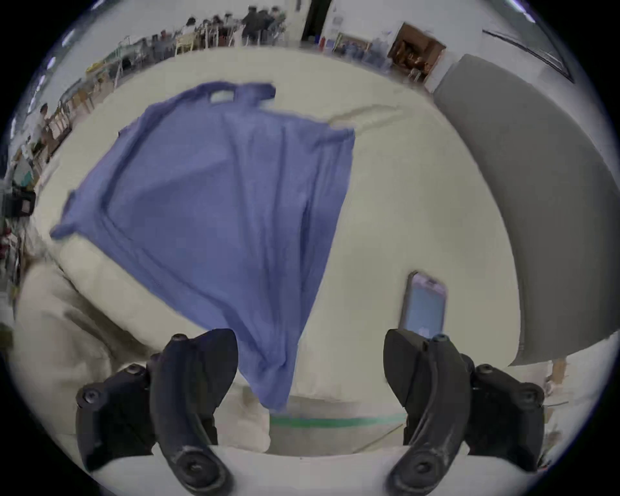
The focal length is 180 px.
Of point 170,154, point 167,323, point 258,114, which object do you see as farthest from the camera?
point 258,114

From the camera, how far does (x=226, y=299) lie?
170mm

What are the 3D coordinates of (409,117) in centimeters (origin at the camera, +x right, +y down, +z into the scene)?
(33.8, -44.3, 45.6)

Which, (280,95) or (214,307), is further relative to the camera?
(280,95)

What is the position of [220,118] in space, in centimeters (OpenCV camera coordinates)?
(-17.8, -25.7, 27.6)

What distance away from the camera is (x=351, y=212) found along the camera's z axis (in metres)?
0.239

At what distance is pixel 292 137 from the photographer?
274 millimetres

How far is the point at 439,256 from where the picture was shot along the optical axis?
0.245 meters

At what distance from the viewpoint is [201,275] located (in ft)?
0.570

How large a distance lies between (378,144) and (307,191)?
22.5cm

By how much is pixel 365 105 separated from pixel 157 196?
0.545 metres

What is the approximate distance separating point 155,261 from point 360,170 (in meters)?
0.321

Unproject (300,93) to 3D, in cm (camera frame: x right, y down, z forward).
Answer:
(-2.4, -40.6, 36.7)

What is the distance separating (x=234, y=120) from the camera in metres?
0.278

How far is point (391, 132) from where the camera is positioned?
0.366 metres

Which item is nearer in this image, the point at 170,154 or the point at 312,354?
the point at 312,354

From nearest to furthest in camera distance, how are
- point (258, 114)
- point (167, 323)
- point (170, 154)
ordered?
point (167, 323) → point (170, 154) → point (258, 114)

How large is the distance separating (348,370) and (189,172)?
1.082ft

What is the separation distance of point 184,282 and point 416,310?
0.273m

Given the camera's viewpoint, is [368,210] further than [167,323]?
Yes

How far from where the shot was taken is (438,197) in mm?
302

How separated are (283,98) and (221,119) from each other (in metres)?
0.165

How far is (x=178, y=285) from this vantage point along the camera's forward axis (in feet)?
0.538
